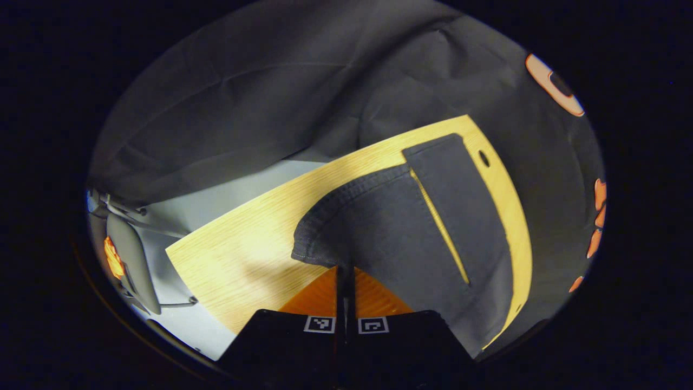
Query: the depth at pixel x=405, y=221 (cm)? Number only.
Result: 23.4
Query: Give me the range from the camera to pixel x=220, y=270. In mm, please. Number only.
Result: 150
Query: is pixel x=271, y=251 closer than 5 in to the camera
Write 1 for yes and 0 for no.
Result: 0
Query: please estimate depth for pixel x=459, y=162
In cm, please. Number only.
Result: 31.1
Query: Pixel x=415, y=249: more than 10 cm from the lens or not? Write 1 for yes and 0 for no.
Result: 1
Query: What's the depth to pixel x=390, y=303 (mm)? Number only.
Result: 86
